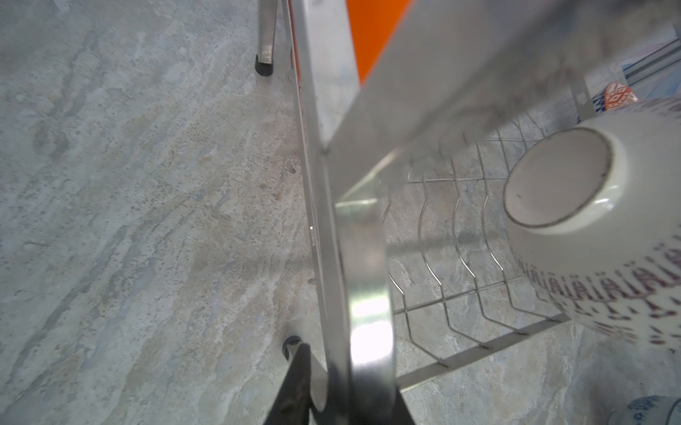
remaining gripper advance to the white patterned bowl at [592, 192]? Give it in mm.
roughly 28 mm
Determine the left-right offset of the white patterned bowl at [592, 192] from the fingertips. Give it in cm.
10.6 cm to the right
